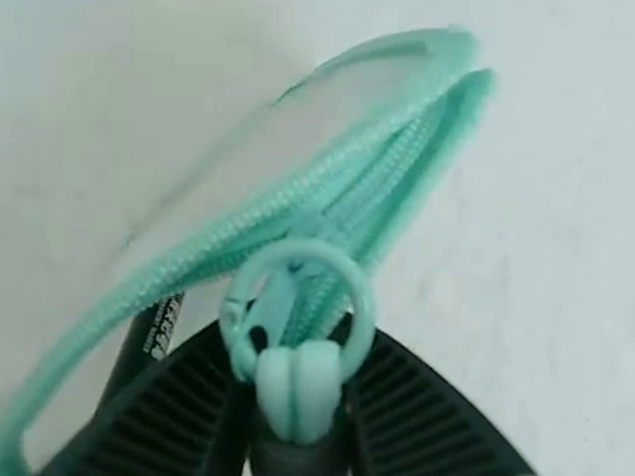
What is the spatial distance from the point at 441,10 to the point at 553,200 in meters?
0.107

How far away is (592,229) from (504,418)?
9.8 cm

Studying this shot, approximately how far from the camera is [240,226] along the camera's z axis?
0.129 metres

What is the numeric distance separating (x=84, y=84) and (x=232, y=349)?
10.25 inches

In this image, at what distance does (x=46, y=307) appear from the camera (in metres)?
0.326

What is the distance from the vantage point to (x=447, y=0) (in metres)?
0.307

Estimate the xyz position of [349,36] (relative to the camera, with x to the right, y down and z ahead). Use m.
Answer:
(0.016, -0.100, 0.312)

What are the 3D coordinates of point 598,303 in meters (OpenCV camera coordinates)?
(0.132, 0.031, 0.296)

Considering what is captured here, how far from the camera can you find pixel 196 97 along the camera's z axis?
1.052 feet

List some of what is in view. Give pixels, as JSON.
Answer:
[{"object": "mint pouch", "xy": [348, 165]}]

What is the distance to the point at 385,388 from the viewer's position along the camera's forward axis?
0.108 metres

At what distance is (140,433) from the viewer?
0.096 m

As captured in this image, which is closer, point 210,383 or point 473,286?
point 210,383

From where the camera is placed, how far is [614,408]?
293mm

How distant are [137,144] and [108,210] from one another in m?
0.037

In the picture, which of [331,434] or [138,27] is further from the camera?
[138,27]

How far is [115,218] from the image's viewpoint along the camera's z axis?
32.3 cm
